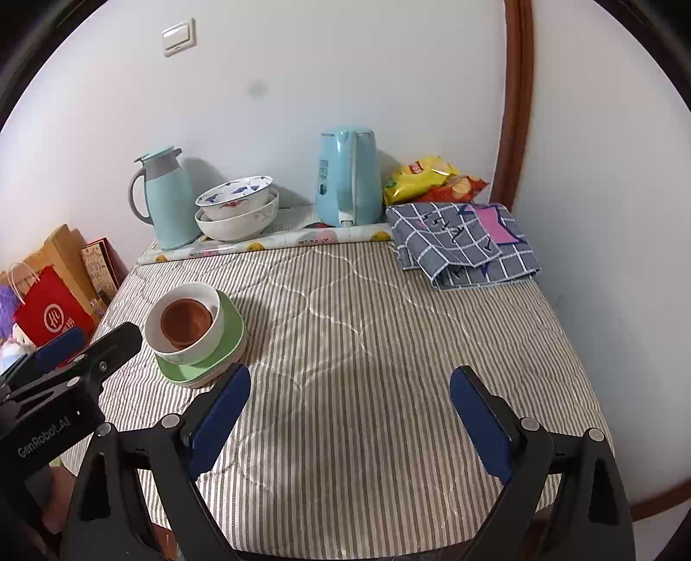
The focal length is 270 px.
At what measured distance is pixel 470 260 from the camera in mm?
428

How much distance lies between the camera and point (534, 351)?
0.322 metres

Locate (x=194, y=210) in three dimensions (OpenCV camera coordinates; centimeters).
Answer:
(-37.7, -20.0, 53.5)

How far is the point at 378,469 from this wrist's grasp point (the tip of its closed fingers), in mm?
182

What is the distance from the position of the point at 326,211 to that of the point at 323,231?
59 mm

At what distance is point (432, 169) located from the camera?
1.697 feet

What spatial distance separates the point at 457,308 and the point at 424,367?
12.0 cm

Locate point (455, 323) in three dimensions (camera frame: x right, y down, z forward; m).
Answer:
(0.153, 0.043, 0.369)

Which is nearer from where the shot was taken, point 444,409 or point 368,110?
point 444,409

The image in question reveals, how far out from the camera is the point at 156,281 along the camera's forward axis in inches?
18.03

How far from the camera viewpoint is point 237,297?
42.0cm

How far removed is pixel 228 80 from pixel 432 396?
0.727m

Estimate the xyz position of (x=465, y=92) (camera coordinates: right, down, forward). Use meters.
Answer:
(0.280, -0.491, 0.465)

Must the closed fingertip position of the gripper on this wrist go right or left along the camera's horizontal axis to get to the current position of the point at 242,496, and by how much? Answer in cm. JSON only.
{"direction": "left", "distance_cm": 11.7}

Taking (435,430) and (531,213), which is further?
(531,213)

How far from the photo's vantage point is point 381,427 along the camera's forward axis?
0.267 m

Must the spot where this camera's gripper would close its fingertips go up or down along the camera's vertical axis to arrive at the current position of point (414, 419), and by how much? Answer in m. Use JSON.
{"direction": "down", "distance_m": 0.106}

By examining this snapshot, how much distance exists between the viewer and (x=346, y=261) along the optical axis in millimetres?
479

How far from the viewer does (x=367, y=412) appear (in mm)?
281

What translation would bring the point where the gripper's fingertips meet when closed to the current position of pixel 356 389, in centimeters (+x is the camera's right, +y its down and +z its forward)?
(0.5, 7.8, 17.3)

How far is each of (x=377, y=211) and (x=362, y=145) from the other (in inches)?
5.80

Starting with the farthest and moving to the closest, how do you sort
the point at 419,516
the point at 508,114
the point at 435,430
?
the point at 508,114
the point at 435,430
the point at 419,516

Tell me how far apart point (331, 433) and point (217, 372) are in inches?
6.30

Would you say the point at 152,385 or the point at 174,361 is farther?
the point at 152,385

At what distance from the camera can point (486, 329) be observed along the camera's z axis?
35.7 centimetres

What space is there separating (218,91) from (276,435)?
687 mm

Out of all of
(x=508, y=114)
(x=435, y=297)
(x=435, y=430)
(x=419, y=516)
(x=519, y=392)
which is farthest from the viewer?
(x=508, y=114)
